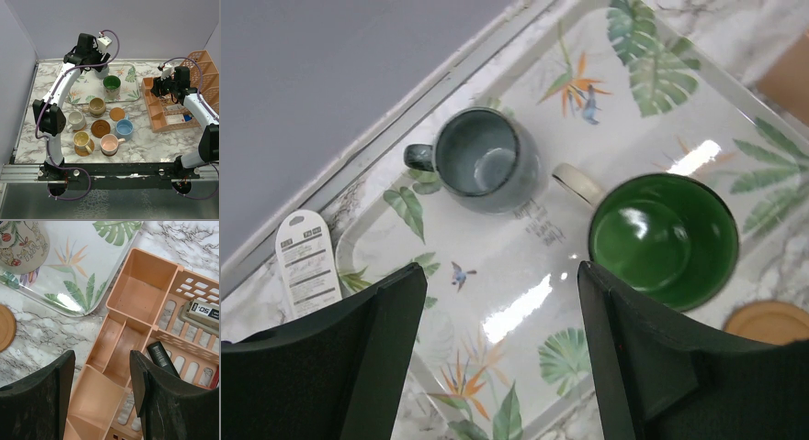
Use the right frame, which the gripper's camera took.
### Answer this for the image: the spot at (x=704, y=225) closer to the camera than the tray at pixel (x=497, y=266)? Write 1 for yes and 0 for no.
1

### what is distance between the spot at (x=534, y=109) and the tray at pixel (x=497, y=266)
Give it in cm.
About 17.6 centimeters

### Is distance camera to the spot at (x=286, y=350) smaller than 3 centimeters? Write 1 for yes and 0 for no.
0

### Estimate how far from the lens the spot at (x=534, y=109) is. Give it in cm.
About 39.5 centimeters

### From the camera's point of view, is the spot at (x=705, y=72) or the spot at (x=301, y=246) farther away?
The spot at (x=301, y=246)

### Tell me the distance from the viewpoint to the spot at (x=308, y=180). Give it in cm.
About 45.4 centimeters

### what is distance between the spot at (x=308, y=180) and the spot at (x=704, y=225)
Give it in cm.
About 45.0 centimeters

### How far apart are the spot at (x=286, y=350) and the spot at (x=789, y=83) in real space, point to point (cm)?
About 41.2 centimeters

